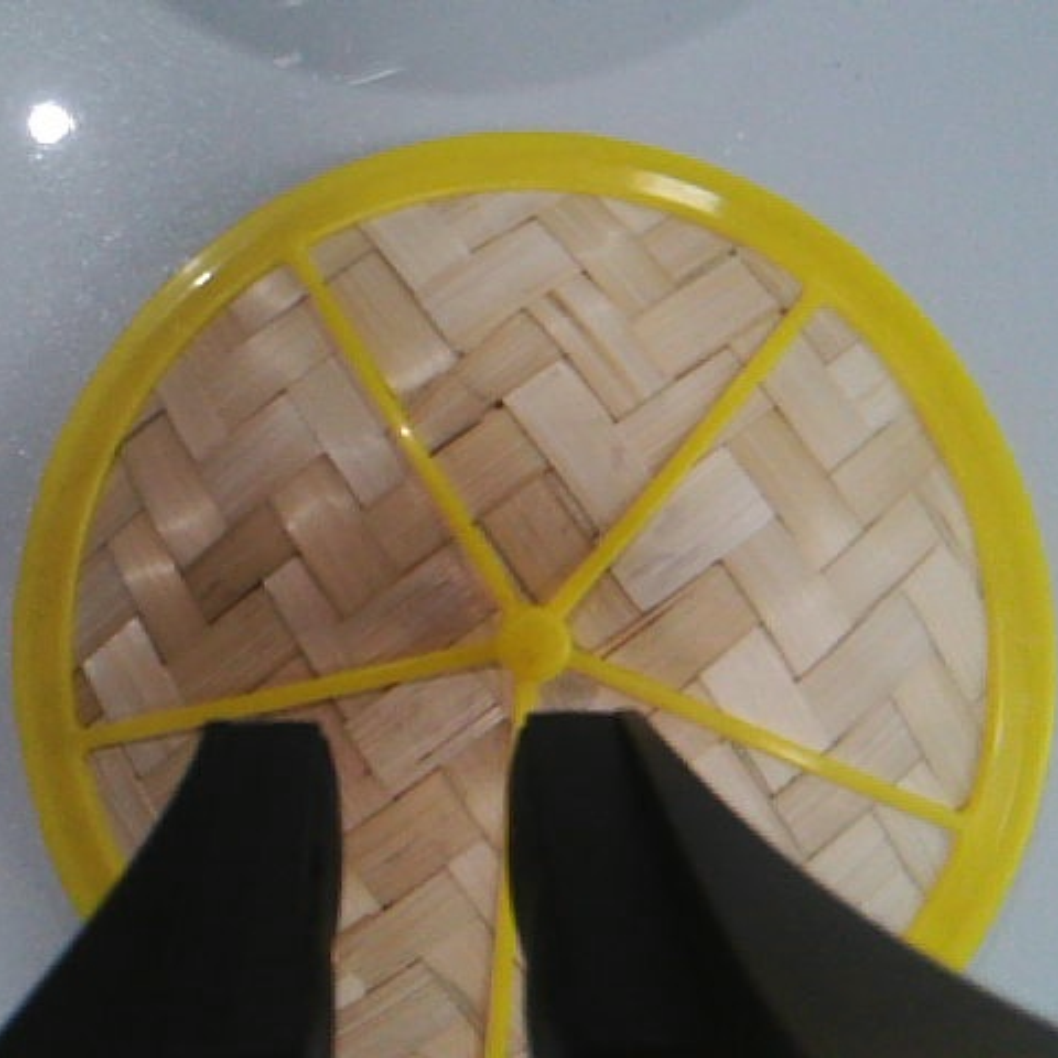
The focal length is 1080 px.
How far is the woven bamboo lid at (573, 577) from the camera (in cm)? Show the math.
Physical size ≈ 21.5 cm
Edges: (20, 692), (1020, 485)
Apparent size = √((1020 - 20)² + (692 - 485)²) = 1021 px
Distance from the camera = focal length · physical size / apparent size = 1080 · 21.5 / 1021 = 22.7 cm
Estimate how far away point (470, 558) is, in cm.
21.2
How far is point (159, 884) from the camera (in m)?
0.086
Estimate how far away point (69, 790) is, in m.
0.227
